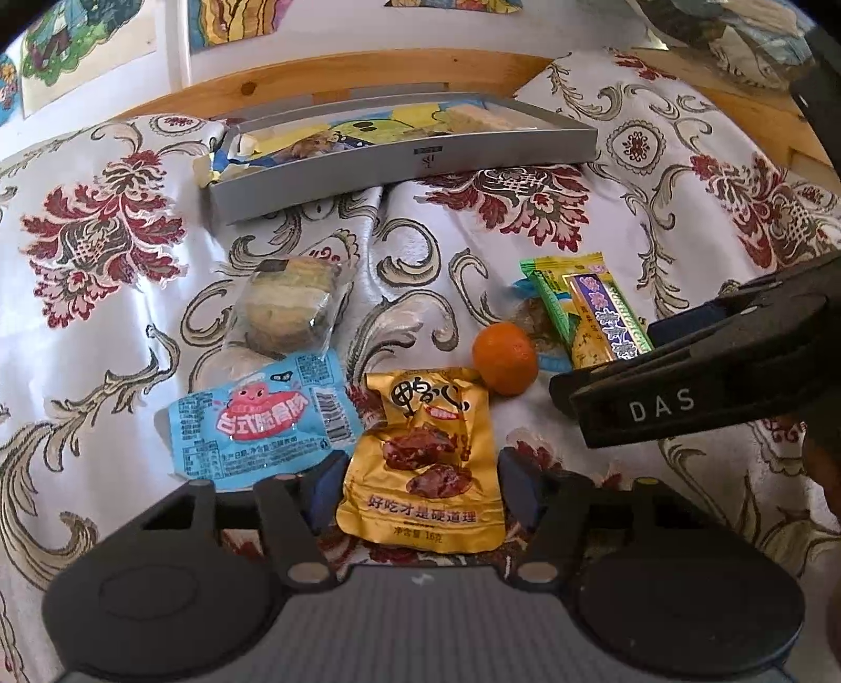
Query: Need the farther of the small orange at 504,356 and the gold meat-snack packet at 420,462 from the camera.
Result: small orange
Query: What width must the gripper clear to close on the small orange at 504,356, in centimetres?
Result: 3.2
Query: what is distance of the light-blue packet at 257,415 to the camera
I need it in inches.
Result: 6.5
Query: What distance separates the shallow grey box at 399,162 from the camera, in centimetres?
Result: 27.4
